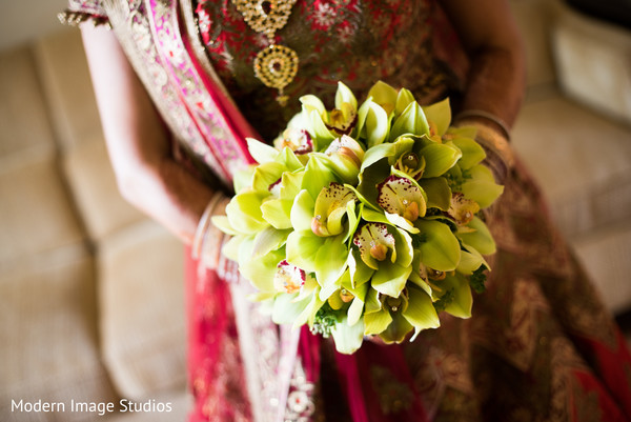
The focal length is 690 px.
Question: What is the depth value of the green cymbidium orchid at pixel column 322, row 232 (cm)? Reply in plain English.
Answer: About 54.7 cm.

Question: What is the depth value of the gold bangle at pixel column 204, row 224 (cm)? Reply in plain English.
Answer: About 69.8 cm.

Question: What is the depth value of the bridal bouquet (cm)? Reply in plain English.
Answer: About 54.2 cm.

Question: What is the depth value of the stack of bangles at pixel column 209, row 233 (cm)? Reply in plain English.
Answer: About 69.7 cm.

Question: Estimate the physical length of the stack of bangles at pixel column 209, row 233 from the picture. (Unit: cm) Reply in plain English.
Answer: I'd say 7.7 cm.

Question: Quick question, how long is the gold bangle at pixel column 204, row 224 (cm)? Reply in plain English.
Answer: I make the gold bangle at pixel column 204, row 224 about 7.2 cm.

